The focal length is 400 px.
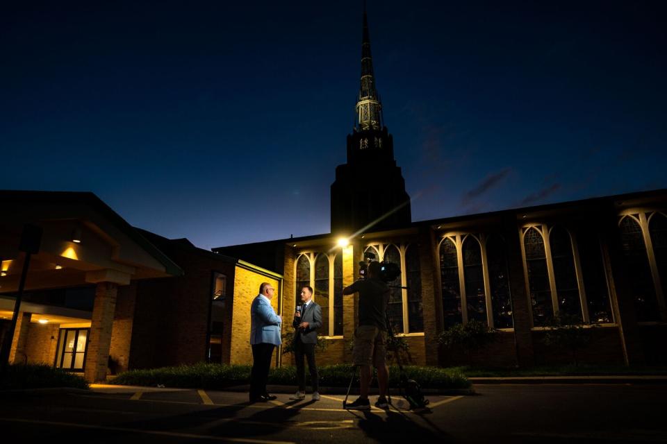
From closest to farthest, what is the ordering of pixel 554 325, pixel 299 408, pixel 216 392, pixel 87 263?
1. pixel 299 408
2. pixel 216 392
3. pixel 87 263
4. pixel 554 325

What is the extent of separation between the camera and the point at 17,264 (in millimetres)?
13164

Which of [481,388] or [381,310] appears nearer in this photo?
[381,310]

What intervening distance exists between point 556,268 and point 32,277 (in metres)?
22.9

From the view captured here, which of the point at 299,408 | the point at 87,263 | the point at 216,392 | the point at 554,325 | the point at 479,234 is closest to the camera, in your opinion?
the point at 299,408

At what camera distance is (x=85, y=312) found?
2036 cm

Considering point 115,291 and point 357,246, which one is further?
point 357,246

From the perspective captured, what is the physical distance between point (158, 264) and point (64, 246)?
3065mm

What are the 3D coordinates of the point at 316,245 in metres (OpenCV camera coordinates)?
(-1.05, 1.47, 24.58)

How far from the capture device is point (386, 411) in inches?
220

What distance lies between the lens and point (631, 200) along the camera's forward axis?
723 inches

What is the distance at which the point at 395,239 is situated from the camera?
23250mm

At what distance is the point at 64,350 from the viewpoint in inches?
867

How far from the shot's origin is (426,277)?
20859 mm

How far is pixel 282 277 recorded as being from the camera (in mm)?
23812

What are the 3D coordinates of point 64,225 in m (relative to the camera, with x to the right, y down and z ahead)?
(-7.91, 0.11, 11.73)

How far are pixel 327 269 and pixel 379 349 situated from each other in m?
18.3

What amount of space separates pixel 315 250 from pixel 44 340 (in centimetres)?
1570

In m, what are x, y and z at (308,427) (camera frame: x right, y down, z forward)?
(-0.28, 2.25, 4.38)

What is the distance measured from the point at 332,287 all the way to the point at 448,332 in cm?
768

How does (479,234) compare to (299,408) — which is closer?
(299,408)

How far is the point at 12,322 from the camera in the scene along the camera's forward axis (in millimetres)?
8070

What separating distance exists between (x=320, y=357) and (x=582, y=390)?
1534cm
